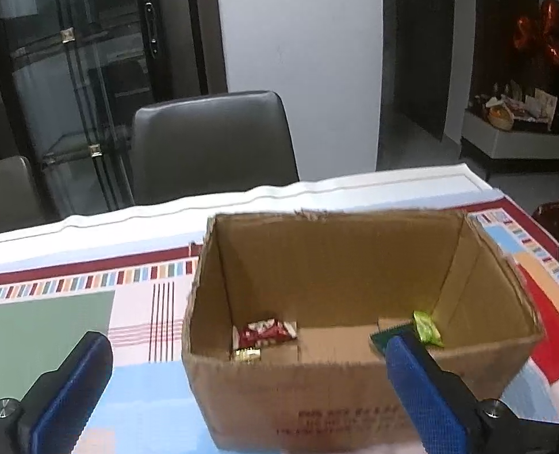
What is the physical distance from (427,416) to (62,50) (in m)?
1.504

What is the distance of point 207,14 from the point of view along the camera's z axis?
1.025 m

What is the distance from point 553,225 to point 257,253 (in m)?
0.761

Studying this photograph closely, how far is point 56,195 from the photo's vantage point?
1.426 metres

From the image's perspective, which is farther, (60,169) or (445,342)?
(60,169)

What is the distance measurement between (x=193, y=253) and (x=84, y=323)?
184mm

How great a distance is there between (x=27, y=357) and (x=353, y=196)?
1.824 ft

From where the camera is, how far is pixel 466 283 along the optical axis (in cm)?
29.5

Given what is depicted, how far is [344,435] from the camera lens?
9.28 inches

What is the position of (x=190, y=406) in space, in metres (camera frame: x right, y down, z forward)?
(-0.083, 0.173, 0.301)

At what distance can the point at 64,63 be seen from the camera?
1.092 m

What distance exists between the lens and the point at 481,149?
2100 millimetres

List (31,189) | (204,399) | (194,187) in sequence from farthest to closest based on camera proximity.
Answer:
(194,187), (31,189), (204,399)

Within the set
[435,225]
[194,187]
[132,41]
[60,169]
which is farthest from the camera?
[60,169]

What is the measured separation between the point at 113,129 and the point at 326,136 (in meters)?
0.871

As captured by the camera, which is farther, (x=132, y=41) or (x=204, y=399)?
(x=132, y=41)

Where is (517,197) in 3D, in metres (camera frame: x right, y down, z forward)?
(1.591, -0.205, 1.969)

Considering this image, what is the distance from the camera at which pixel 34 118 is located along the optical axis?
119.6 cm

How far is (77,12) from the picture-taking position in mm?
990

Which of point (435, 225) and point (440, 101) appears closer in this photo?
point (435, 225)

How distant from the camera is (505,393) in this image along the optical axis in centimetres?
28.6

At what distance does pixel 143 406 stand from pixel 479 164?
2549 millimetres

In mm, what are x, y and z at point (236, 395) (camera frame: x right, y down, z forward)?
(-24, 100, 193)
